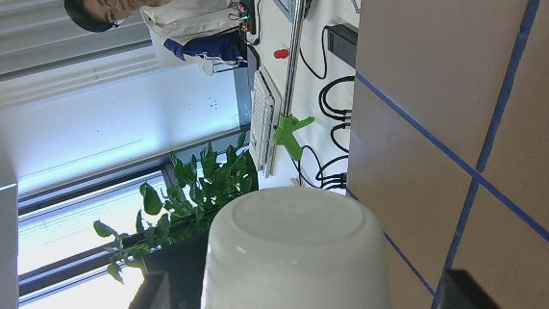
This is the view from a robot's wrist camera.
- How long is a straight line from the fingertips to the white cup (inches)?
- The fingertips are 1.6 in from the white cup.
